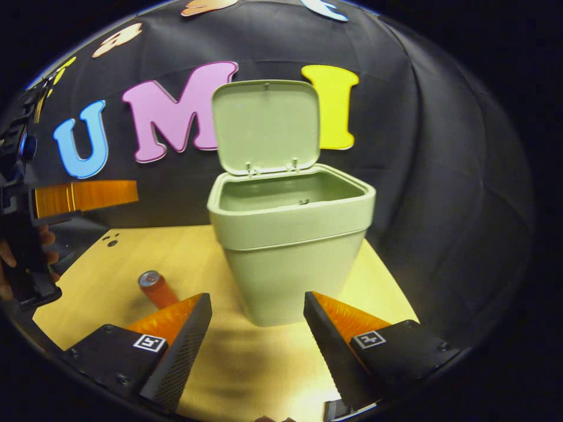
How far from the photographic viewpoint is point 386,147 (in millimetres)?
525

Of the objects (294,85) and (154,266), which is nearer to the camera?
(294,85)

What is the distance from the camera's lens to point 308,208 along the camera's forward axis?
0.607 ft

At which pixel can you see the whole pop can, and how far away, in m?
(158, 288), 0.272 m

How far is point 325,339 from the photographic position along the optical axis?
0.086 meters

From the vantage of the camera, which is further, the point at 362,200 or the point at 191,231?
the point at 191,231

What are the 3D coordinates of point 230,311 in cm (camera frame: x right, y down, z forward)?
(-10.1, 24.4, 34.1)

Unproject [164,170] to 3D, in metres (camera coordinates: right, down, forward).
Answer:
(-0.356, -0.146, 0.492)

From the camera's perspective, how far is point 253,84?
24.5 centimetres

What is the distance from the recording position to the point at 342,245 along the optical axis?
224 millimetres

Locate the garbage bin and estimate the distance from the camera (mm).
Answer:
[290,258], 213 mm

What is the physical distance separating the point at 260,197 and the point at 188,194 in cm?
32.5

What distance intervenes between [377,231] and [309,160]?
1.866 feet

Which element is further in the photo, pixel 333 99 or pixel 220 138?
pixel 333 99

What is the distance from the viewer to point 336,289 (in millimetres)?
274

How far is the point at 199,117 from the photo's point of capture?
1.343 ft

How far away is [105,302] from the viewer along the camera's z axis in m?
0.287

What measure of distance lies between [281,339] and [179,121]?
62.9 centimetres

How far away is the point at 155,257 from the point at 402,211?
2.977 feet
